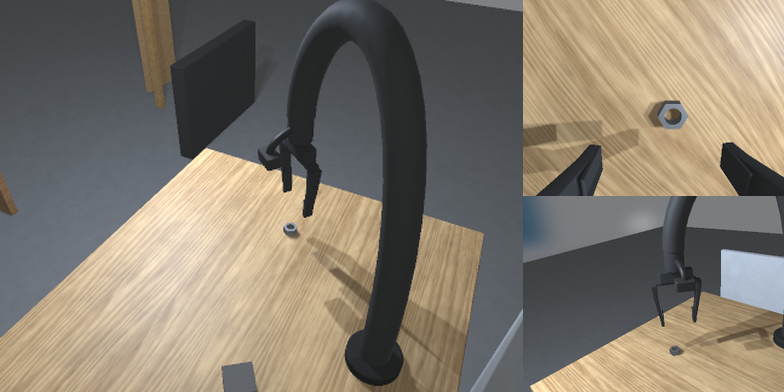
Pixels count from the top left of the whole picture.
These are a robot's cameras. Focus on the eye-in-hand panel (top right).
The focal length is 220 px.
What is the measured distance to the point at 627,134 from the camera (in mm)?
224

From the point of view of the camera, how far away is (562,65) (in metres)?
0.206

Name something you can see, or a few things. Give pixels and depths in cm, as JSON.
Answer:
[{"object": "nut", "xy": [674, 122], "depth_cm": 21.4}]

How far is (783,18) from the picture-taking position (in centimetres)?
19.9

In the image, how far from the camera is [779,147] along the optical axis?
0.772 ft

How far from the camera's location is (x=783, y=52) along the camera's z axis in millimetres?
208

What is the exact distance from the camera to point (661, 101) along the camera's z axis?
21.6 centimetres

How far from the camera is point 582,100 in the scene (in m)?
0.214

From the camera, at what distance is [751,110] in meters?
0.222
